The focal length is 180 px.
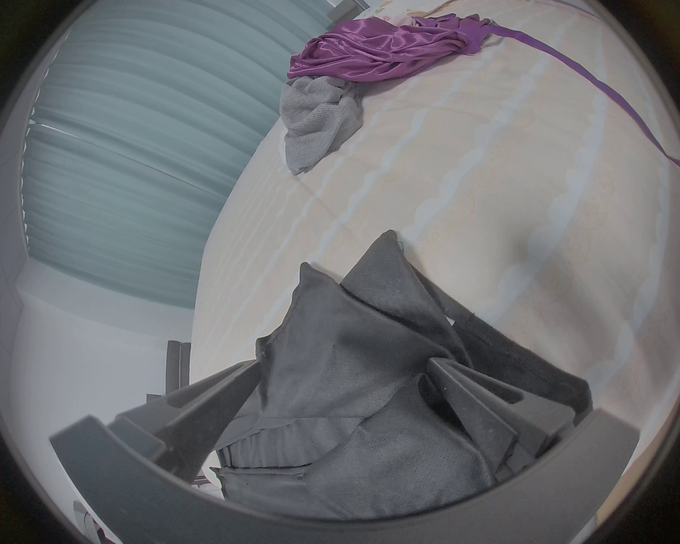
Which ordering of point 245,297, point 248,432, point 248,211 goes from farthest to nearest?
point 248,211 → point 245,297 → point 248,432

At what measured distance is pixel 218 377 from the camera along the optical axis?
2.51 inches

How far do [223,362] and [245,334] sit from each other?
0.145 meters

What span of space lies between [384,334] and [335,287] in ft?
0.184

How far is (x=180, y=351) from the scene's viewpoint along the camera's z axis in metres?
1.596

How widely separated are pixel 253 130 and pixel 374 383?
5.230 ft

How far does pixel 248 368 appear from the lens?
3.06 inches

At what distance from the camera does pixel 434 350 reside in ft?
0.287

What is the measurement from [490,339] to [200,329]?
33.55 inches

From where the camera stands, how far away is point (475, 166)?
10.6 centimetres

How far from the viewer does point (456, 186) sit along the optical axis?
0.376 ft

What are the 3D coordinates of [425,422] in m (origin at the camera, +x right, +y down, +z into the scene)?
(0.045, 0.078, 0.073)

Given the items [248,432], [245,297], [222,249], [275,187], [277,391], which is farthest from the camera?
[222,249]

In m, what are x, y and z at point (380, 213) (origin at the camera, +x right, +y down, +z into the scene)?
(0.036, -0.053, 0.158)

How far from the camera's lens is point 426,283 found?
114mm

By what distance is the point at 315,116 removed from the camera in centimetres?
21.3

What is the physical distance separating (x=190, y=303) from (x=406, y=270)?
8.881 feet

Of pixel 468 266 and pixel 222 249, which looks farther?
pixel 222 249

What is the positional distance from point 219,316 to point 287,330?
0.360 m

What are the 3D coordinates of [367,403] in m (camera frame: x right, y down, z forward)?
(0.018, 0.083, 0.100)

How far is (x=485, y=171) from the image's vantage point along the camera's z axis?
0.329 feet

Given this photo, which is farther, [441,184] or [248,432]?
[248,432]

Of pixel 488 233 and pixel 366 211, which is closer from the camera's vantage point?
pixel 488 233
